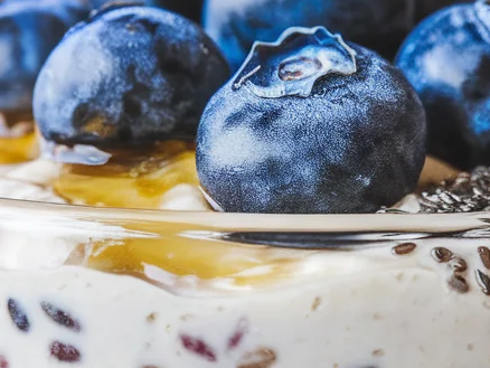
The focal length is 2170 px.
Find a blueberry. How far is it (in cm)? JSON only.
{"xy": [311, 130], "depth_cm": 16.4}
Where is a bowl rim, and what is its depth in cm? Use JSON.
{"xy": [370, 222], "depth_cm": 16.0}
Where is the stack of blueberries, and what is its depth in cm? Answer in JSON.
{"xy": [316, 57], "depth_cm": 16.7}
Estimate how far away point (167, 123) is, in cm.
17.4
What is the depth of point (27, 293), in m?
0.165
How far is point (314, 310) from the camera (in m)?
0.160
